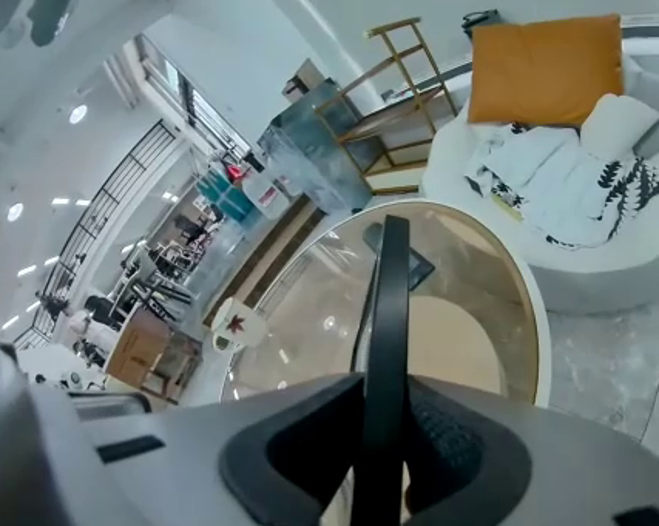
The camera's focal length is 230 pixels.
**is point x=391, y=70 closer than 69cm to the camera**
no

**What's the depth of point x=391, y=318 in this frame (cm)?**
Approximately 10.1cm.

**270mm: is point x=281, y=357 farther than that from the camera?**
yes

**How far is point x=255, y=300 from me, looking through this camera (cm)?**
Estimated at 189.5cm.

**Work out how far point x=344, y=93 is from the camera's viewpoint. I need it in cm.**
Maybe 101.6cm.

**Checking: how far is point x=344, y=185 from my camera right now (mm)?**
The depth is 1484mm.

